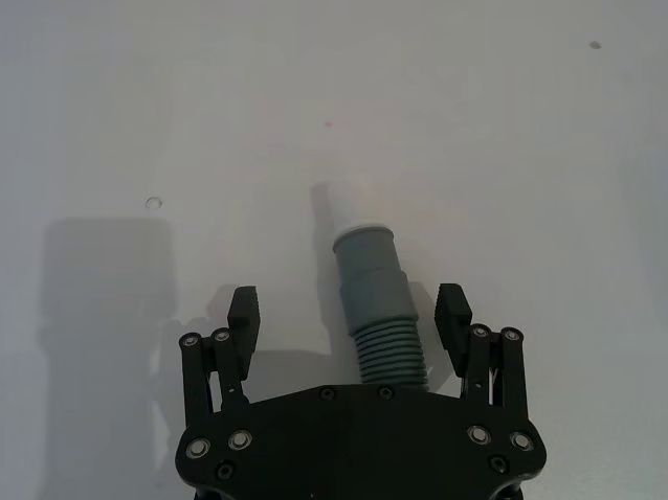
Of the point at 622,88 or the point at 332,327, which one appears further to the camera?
the point at 622,88

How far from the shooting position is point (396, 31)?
0.224m

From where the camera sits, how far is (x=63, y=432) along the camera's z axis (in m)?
0.149

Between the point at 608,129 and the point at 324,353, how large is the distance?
0.621ft

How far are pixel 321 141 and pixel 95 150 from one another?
103 millimetres

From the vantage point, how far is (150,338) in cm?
16.2

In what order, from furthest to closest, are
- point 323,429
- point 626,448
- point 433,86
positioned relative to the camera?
point 433,86
point 626,448
point 323,429

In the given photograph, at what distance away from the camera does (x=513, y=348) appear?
141mm

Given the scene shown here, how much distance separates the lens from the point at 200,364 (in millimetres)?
138

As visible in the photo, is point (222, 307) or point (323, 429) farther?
point (222, 307)

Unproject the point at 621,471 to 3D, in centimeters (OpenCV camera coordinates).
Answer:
(11.3, 8.7, 16.0)

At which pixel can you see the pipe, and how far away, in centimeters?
(378, 326), 14.5 centimeters

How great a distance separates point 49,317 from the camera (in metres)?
0.160

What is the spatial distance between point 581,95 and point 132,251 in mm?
240

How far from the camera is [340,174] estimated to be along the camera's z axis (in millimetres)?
191

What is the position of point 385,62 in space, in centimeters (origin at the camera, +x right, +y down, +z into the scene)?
(2.7, -9.9, 21.6)

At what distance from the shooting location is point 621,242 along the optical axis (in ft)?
0.636

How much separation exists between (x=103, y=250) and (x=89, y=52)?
0.348ft
